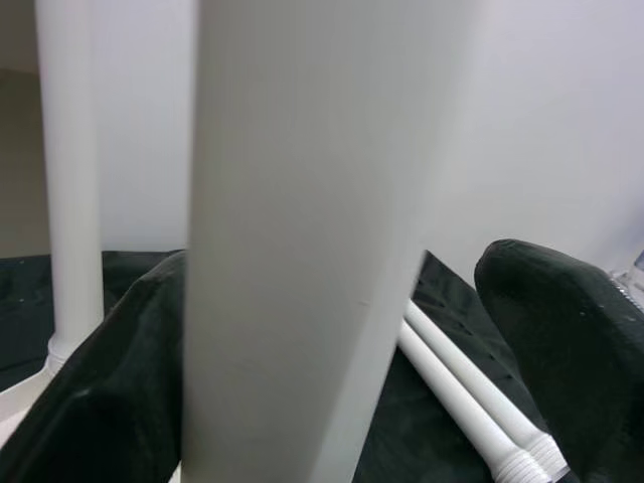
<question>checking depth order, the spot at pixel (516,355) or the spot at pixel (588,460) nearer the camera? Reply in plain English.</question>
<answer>The spot at pixel (588,460), I think.</answer>
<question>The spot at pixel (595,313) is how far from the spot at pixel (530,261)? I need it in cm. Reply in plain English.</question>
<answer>Straight line: 1.8 cm.</answer>
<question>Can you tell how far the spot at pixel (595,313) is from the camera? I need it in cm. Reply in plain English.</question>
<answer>Estimated at 6.2 cm.</answer>
